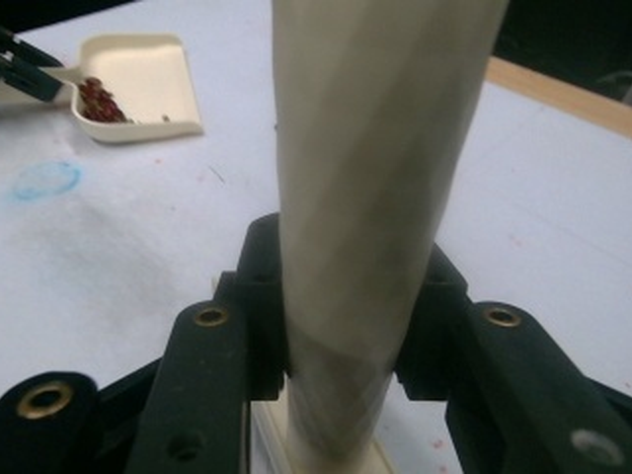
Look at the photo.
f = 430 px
What's the camera's distance to the surface at (469, 214)?
0.311 m
So which is further, the surface at (265, 22) or the surface at (631, 115)?
the surface at (265, 22)
is the surface at (38, 145) more distant from the lens than the surface at (540, 20)
no
What's the z-distance of the surface at (81, 172) from the camera?
0.330 m
